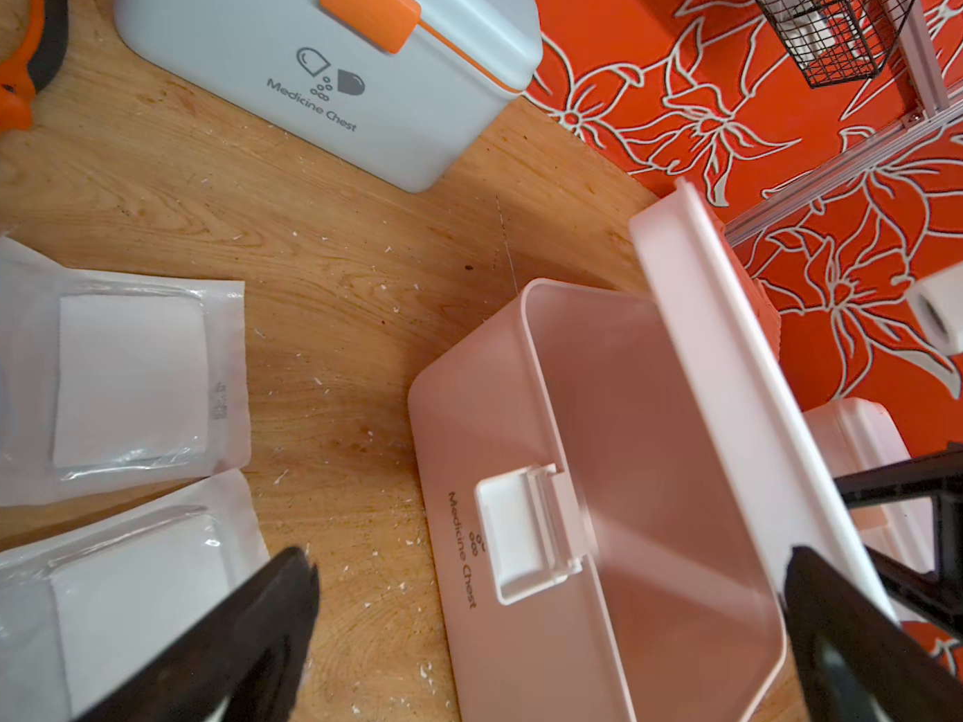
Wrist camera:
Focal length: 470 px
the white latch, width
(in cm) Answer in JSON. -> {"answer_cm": 4.1}
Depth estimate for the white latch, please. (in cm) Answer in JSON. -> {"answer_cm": 19.4}
